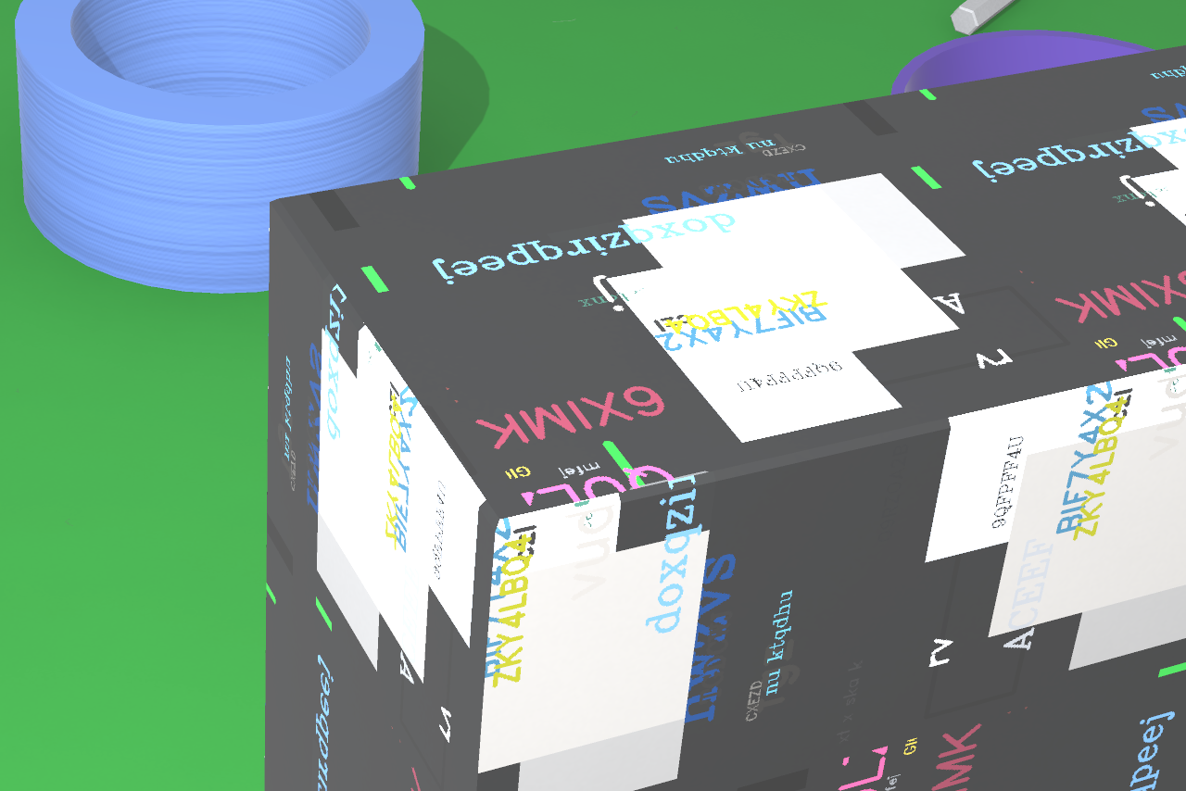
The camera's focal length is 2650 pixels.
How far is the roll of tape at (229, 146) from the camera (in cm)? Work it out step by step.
Actual size: about 10.0 cm
Endpoints: (21, 146), (418, 146)
Size in the image = 418 - 21 = 397 px
Depth = focal length * actual size / size in the image = 2650 * 10.0 / 397 = 66.8 cm
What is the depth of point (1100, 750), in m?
0.336
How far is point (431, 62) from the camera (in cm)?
76.9
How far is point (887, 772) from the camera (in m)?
0.319
